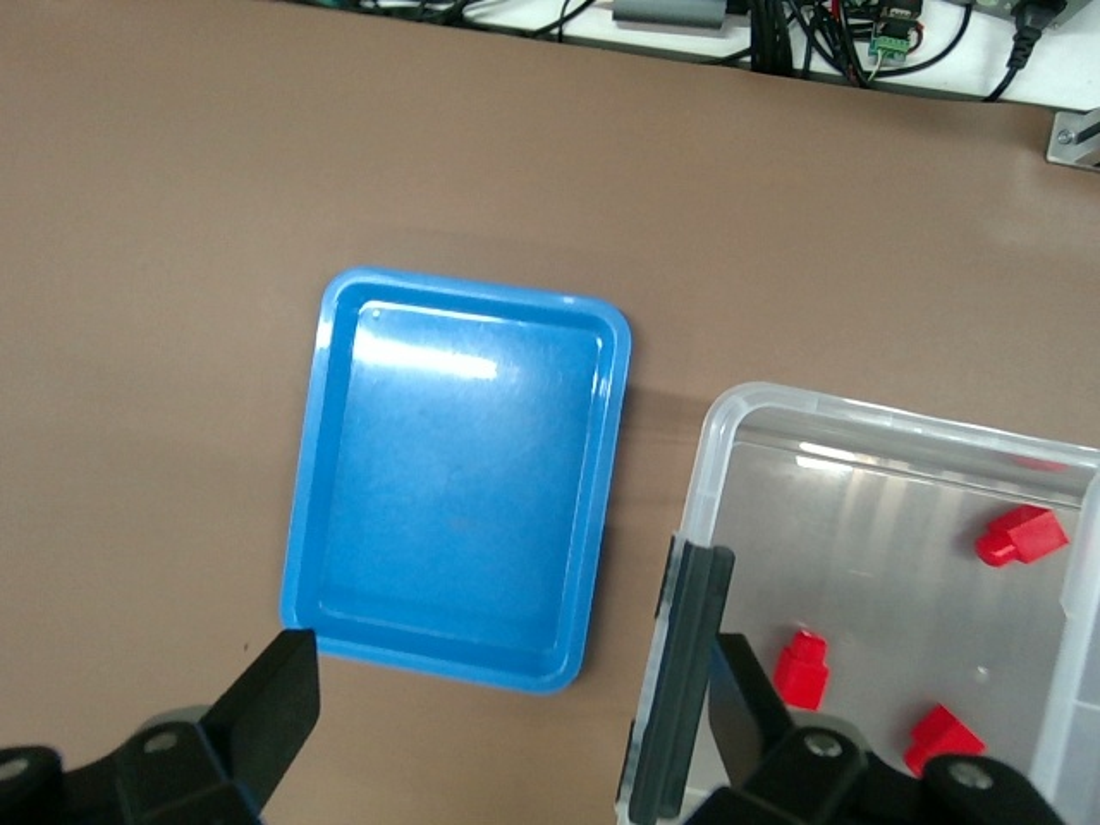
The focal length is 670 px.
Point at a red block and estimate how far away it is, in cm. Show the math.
Location: (803, 666)
Edge pixels: (777, 661), (827, 678)
Size in the image = sqrt((827 - 777)**2 + (678 - 661)**2) = 53 px
Real size ~ 4.0 cm
Distance = focal length * real size / size in the image = 670 * 4.0 / 53 = 50.6 cm
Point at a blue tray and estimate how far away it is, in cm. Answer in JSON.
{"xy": [458, 482], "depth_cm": 58.4}
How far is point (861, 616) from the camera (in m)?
0.56
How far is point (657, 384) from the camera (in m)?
0.57
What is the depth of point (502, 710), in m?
0.59
